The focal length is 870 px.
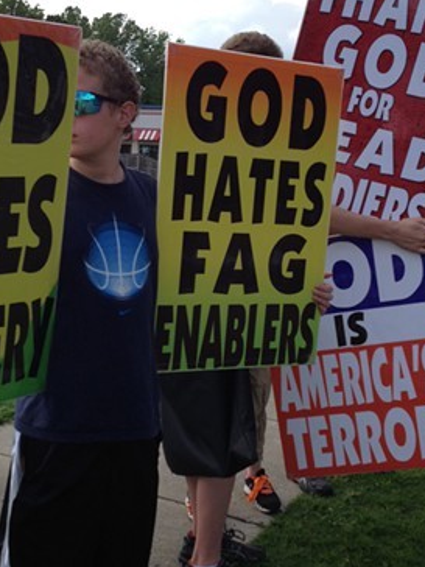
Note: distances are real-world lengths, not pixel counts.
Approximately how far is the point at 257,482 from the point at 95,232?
2.34m

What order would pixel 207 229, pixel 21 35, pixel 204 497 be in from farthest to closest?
pixel 204 497, pixel 207 229, pixel 21 35

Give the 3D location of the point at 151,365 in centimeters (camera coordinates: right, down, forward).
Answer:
(-16, 21, 228)

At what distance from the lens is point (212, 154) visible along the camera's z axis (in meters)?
2.45

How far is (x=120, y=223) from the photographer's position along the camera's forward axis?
87.4 inches

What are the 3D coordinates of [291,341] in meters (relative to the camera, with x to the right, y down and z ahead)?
(0.24, 0.18, 2.72)

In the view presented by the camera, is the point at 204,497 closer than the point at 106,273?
No

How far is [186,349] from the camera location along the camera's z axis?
2506mm

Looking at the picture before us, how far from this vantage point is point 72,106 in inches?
81.8

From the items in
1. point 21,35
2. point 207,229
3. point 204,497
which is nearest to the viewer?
point 21,35

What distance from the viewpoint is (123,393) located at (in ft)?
7.14

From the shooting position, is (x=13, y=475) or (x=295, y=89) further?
(x=295, y=89)

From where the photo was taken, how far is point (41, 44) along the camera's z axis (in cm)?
200

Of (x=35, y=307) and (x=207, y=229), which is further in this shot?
(x=207, y=229)

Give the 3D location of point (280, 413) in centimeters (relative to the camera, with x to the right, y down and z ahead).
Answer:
(26, 50, 337)

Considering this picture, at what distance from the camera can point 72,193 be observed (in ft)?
7.09

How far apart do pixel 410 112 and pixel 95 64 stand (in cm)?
153

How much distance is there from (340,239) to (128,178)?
48.6 inches

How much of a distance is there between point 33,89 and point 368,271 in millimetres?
1725

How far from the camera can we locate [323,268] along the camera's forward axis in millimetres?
2726

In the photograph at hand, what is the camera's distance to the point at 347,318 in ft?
11.0

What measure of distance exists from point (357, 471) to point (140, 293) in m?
1.50

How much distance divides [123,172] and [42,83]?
40 cm
